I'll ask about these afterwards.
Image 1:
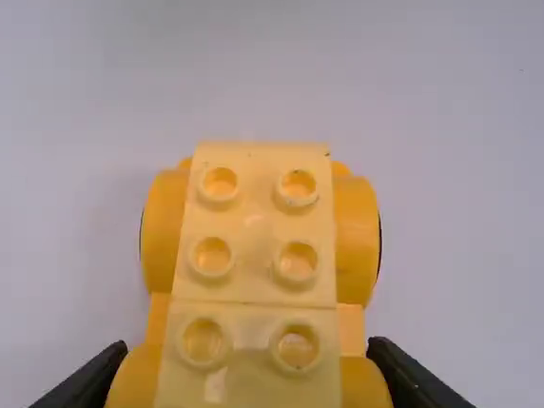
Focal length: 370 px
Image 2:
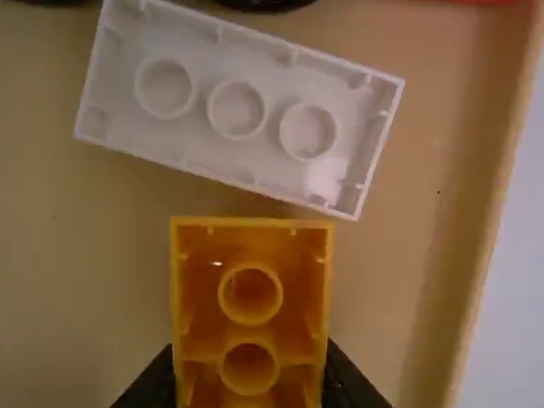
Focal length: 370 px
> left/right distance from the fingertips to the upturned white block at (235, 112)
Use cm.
0.3 centimetres to the left.
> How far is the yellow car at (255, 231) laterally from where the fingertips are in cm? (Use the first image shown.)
0.1 centimetres to the right.
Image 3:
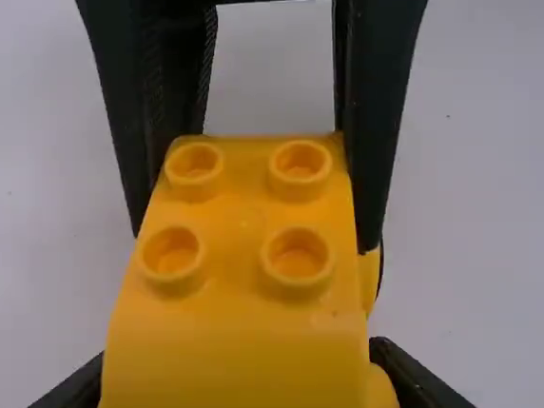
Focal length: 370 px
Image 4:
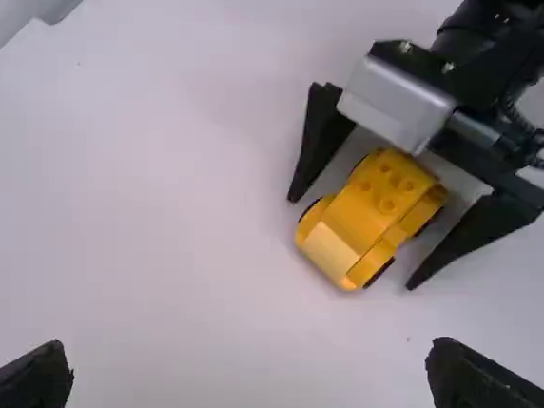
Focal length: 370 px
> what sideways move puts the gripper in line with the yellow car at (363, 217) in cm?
6.4 centimetres to the right.
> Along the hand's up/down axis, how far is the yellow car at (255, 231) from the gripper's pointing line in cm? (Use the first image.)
3.8 centimetres up.
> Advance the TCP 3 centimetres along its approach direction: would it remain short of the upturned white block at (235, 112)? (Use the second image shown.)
Nope.
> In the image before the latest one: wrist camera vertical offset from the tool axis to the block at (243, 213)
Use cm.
4.8 centimetres up.
